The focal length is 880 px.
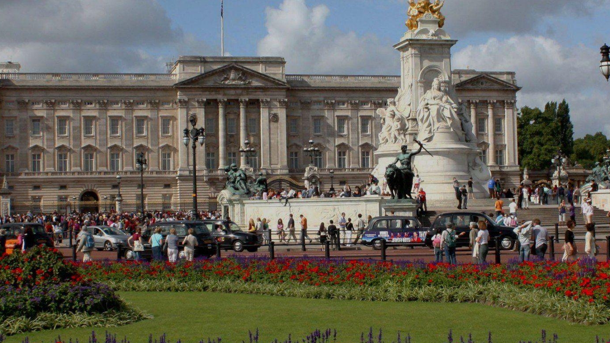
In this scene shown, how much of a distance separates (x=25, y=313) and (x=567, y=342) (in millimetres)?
6985

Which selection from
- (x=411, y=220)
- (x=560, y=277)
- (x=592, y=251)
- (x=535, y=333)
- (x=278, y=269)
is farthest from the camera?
(x=411, y=220)

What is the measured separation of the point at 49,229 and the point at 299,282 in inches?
1115

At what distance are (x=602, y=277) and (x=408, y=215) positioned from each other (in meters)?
16.5

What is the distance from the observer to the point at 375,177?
150 feet

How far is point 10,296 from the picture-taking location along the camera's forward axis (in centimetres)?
1194

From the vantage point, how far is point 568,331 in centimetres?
1154

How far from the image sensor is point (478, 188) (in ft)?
136

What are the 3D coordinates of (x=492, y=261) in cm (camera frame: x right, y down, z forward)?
(462, 222, 2232)

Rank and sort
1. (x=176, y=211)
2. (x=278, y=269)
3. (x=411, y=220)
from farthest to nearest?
(x=176, y=211)
(x=411, y=220)
(x=278, y=269)

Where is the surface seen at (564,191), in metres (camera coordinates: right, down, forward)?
(12.89, 0.99, 45.27)

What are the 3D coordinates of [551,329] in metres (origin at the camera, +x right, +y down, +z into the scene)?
(3.16, 2.03, 11.74)

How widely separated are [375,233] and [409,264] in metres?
11.8

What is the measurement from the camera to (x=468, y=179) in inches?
1597

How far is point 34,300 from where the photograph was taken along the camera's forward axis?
39.4 ft

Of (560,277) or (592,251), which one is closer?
(560,277)

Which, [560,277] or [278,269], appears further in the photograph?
[278,269]

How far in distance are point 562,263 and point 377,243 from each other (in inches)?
538

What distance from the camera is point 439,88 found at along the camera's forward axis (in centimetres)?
4152

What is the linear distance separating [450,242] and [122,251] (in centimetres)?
1006

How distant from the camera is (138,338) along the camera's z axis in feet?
35.3

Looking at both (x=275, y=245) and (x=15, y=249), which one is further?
(x=275, y=245)

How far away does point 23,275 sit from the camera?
12746 mm
